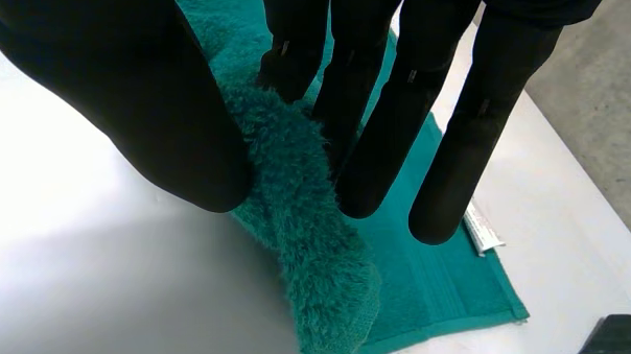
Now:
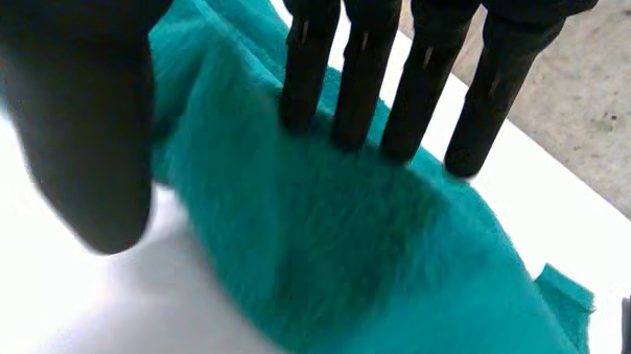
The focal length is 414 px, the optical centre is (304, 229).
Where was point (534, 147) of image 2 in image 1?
[577, 170]
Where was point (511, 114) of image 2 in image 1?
[565, 134]
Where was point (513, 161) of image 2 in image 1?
[548, 179]
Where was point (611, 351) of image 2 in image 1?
[568, 351]
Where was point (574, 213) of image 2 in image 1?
[590, 238]
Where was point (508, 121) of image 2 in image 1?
[560, 140]
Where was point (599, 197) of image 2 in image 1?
[627, 231]
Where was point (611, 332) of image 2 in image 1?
[576, 338]
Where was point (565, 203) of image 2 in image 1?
[585, 227]
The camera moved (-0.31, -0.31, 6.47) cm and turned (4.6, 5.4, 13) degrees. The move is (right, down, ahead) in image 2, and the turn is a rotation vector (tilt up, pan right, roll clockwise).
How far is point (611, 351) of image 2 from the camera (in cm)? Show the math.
Match in image 1: (568, 351)
Lens distortion: small
Without the rotation = (568, 351) rotated by (-4.6, -5.4, -13) degrees = (544, 323)
Parallax in x = 544 - 611 = -67 px
Pixels from centre = 544 - 304 = 240 px
Depth = (focal length * move right - pixels from centre * move ahead) / parallax = (414 * (-0.31) - 240 * 6.47) / (-67) = (-128.34 - 1552.8) / (-67) = -1681.14 / (-67) = 25.1 cm
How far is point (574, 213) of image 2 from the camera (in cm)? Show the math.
Match in image 1: (590, 238)
Lens distortion: small
Without the rotation = (590, 238) rotated by (-4.6, -5.4, -13) degrees = (534, 213)
Parallax in x = 534 - 574 = -40 px
Pixels from centre = 534 - 304 = 230 px
Depth = (focal length * move right - pixels from centre * move ahead) / parallax = (414 * (-0.31) - 230 * 6.47) / (-40) = (-128.34 - 1488.1) / (-40) = -1616.44 / (-40) = 40.4 cm
